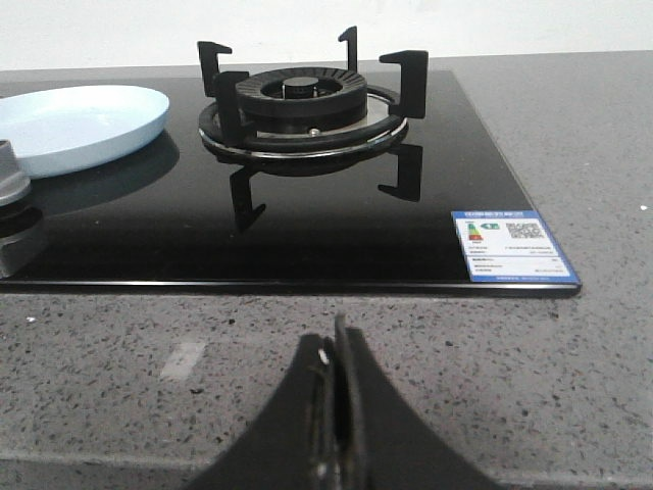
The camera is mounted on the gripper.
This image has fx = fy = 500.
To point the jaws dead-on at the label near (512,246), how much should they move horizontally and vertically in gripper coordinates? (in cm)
Right: 9.0 cm; down: 2.3 cm.

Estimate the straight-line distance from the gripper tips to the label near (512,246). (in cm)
16.3 cm.

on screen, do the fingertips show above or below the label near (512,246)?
Below.

